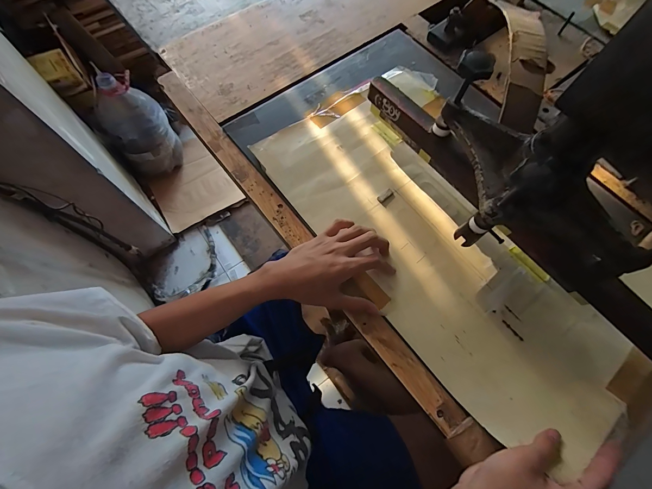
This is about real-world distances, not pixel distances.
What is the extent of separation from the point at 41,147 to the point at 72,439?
0.836 metres

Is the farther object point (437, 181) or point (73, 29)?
point (73, 29)

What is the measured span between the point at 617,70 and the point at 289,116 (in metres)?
0.400

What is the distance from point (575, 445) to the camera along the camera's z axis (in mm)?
311

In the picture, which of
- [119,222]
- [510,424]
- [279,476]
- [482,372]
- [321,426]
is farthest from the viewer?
[119,222]

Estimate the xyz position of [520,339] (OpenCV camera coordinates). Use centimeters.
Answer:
(24.2, 11.8, 38.3)

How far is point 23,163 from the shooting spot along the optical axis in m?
0.728

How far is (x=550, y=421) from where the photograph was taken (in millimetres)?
330

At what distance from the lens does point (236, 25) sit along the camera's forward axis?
23.16 inches

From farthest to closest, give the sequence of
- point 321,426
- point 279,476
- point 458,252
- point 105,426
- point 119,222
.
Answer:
point 119,222 → point 321,426 → point 458,252 → point 279,476 → point 105,426

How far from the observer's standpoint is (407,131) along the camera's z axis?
0.434 m

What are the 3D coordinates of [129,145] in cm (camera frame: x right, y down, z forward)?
(-79.9, -40.1, 125.3)

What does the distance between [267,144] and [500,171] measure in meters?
0.322

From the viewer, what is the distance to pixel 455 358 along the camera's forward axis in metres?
0.376

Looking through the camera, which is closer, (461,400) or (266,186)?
(461,400)

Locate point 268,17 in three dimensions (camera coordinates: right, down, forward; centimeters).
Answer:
(-11.2, -44.0, 59.8)

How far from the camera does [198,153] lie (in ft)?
4.873

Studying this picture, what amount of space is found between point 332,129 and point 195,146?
49.02 inches

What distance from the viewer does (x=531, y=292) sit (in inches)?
15.94

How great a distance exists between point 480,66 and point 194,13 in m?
0.596

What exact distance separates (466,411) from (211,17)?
0.796 m

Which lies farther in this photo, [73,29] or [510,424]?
[73,29]

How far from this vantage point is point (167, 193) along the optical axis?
1436 mm
